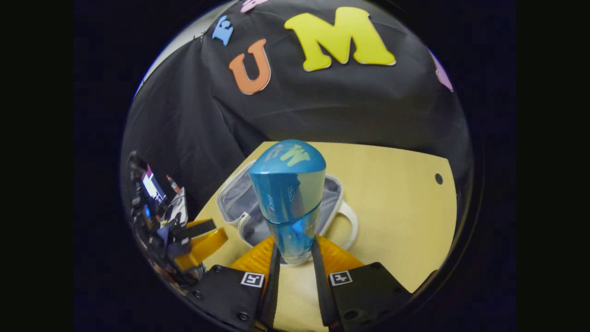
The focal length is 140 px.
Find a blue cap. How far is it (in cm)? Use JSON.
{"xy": [287, 171], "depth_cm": 6.1}
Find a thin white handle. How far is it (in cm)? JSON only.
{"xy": [345, 210], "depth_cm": 35.6}
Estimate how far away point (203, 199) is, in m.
1.04
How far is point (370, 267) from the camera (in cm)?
6.9
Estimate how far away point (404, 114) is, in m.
0.38
